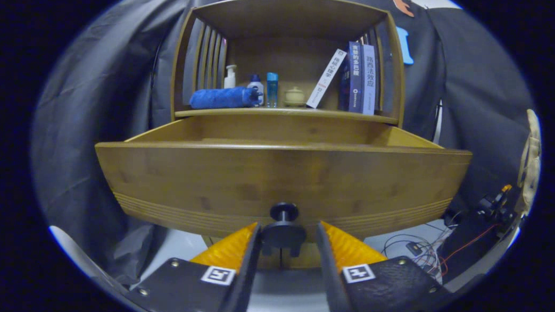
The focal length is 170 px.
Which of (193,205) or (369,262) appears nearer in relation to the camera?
(369,262)

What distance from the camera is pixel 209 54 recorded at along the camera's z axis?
477 millimetres

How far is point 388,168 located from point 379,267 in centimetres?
10.6

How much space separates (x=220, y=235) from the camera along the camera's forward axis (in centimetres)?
16.8

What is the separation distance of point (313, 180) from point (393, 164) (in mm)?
77

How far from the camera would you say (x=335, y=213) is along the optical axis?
15.3cm

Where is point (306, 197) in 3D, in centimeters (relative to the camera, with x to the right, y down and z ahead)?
(2.5, 4.1, 14.6)

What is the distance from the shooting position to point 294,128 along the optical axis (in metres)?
0.426

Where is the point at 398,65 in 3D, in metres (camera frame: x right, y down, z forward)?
(0.283, -0.253, 0.284)

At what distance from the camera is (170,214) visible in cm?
16.4

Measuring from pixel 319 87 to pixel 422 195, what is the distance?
1.505ft

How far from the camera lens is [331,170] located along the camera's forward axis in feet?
0.446

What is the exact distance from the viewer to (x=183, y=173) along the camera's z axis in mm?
143

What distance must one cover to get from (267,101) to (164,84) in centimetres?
50.2

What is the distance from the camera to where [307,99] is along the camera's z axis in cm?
66.2

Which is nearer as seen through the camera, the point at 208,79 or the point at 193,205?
the point at 193,205

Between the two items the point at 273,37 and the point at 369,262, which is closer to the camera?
the point at 369,262
